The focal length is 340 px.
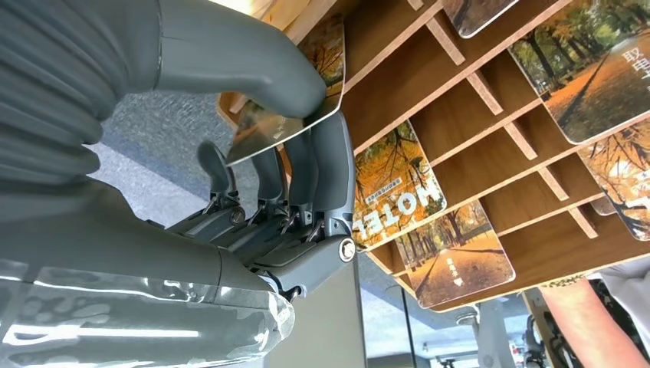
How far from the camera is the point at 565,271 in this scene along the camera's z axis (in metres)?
0.161

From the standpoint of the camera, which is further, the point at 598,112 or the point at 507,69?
the point at 507,69

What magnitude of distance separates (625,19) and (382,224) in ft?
0.390

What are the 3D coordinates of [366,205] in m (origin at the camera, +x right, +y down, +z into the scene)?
(0.022, 0.012, 0.185)

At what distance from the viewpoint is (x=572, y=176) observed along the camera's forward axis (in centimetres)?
14.6

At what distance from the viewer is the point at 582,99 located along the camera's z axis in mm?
113

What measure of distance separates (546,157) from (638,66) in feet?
0.142

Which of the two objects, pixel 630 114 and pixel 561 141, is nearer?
pixel 630 114

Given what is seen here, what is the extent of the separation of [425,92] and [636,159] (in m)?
0.080

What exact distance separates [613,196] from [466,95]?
69 mm

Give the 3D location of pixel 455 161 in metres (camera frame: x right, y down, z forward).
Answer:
(0.065, -0.011, 0.171)

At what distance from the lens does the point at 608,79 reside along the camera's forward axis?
0.108 m

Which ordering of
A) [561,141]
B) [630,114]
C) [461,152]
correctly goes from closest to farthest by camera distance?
[630,114] < [561,141] < [461,152]

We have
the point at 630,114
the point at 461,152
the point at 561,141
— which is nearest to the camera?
the point at 630,114

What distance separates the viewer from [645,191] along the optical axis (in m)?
0.122

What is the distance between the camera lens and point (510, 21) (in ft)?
0.382

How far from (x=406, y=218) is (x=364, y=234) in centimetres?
2.9

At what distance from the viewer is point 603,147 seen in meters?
0.132

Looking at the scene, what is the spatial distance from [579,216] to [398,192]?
0.259 ft

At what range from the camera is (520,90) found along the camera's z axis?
13.1 centimetres

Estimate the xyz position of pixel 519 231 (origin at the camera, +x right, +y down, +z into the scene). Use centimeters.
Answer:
(10.3, 2.6, 18.1)

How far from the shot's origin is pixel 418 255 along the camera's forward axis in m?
0.199

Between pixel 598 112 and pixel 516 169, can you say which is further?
pixel 516 169
